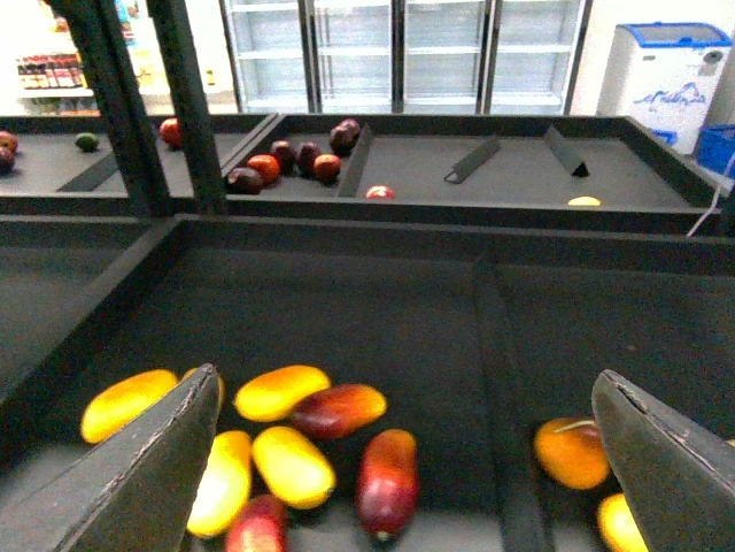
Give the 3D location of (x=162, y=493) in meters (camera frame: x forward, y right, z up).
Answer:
(0.077, -0.035, -0.036)

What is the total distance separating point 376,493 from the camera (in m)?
0.450

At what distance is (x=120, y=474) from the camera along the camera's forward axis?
0.067 metres

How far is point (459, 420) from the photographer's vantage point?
58.8 centimetres

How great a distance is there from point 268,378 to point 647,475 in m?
0.547

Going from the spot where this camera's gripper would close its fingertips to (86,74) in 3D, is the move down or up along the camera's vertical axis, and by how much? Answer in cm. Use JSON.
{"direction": "up", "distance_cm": 37.7}

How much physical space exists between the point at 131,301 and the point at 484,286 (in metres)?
0.622

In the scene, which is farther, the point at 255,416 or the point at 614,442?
the point at 255,416

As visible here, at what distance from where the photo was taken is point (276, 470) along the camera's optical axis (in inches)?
18.78

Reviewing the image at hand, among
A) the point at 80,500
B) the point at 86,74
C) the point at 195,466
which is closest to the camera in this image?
the point at 80,500

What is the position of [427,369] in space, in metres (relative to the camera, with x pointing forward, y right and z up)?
(0.673, 0.088, -0.129)

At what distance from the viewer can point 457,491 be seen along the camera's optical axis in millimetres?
500

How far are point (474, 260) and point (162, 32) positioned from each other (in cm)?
69.5

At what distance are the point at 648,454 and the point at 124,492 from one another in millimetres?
89

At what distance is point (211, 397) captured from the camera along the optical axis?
0.311 feet

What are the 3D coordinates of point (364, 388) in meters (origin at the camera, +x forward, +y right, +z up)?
(0.586, -0.004, -0.136)

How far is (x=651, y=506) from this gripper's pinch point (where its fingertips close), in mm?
51

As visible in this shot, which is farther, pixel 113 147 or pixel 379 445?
pixel 113 147

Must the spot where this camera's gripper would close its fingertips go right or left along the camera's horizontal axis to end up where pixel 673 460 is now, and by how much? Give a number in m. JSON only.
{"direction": "right", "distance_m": 0.044}

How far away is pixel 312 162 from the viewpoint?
1244 mm

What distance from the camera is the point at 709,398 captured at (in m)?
0.618

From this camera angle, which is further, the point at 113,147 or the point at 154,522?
the point at 113,147

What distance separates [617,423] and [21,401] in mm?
706

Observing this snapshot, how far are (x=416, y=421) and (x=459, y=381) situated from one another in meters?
0.102

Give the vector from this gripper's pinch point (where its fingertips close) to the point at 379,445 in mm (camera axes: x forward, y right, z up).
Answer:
(401, 5, -158)

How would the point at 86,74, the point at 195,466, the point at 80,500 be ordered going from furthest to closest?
the point at 86,74
the point at 195,466
the point at 80,500

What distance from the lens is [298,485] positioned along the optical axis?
0.463 m
